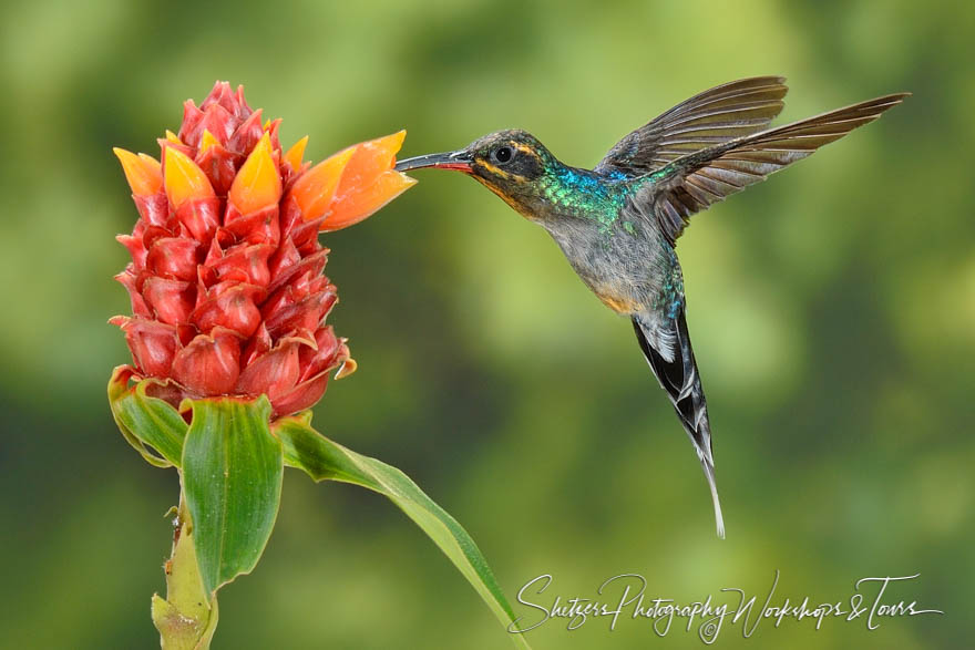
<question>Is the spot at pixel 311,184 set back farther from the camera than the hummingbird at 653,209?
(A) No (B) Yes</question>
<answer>A</answer>
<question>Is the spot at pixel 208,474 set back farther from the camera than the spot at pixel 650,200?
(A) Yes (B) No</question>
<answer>B</answer>
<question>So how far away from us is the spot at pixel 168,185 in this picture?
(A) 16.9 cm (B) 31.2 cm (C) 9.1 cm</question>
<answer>B</answer>
